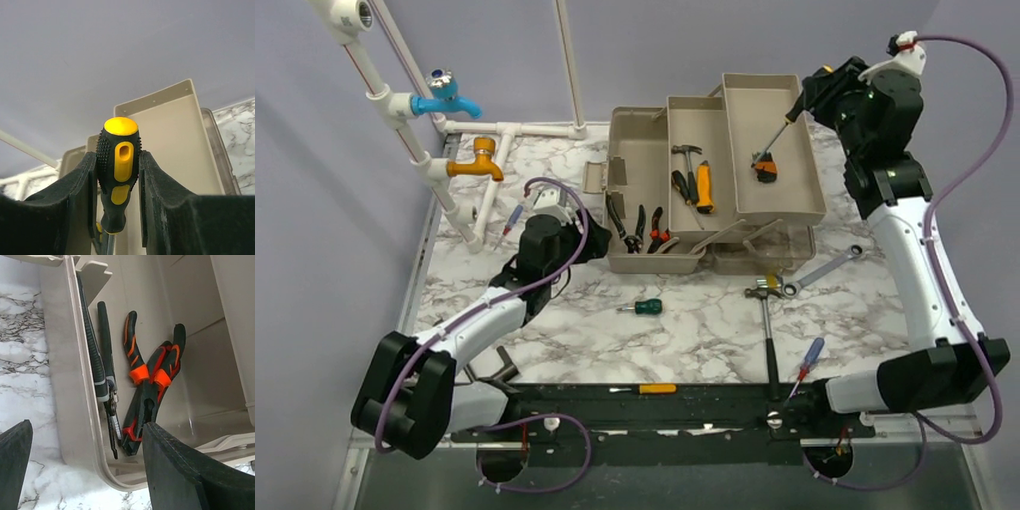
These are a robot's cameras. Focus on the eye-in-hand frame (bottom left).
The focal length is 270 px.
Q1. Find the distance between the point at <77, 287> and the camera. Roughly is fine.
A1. 0.18 m

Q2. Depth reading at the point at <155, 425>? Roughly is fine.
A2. 0.14 m

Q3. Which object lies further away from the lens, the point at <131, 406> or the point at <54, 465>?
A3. the point at <131, 406>

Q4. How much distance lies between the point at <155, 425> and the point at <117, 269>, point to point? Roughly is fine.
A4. 0.28 m

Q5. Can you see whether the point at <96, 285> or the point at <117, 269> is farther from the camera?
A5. the point at <117, 269>

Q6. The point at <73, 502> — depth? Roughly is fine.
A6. 0.25 m

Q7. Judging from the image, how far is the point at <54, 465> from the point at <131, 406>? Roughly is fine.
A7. 0.11 m

